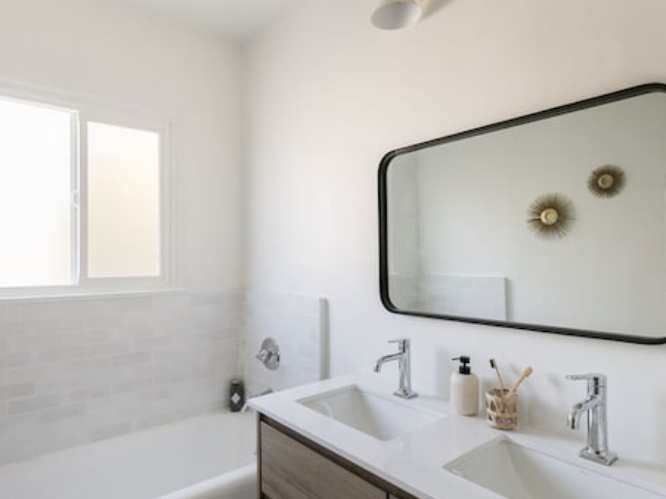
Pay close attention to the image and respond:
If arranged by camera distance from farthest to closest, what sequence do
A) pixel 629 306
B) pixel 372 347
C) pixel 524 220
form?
1. pixel 372 347
2. pixel 524 220
3. pixel 629 306

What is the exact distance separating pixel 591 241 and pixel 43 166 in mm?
2410

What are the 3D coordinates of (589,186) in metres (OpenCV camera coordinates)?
(0.72, -0.18, 1.25)

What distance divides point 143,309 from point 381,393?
1.40m

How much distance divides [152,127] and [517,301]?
2095mm

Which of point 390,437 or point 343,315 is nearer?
point 390,437

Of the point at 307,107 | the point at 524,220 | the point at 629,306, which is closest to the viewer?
the point at 629,306

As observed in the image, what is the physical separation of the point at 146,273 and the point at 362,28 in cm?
172

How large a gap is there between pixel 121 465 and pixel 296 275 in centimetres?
131

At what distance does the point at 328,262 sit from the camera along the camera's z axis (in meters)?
2.06

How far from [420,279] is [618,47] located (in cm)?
92

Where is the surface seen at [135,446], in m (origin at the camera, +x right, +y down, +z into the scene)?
(-1.05, 1.04, 2.14)

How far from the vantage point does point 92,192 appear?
7.16ft

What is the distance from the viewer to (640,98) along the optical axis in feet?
3.77

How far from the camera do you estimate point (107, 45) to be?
2.16 metres

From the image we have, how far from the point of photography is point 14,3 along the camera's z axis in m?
1.89

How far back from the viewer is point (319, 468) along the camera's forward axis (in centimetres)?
124

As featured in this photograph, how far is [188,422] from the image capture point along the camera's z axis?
7.79 feet

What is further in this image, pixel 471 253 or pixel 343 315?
pixel 343 315

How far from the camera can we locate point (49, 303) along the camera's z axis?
6.45 ft

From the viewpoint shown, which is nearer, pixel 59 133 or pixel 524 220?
pixel 524 220

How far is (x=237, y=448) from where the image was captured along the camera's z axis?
2333 millimetres

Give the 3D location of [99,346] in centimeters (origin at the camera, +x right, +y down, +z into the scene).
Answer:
(-122, 50, 211)
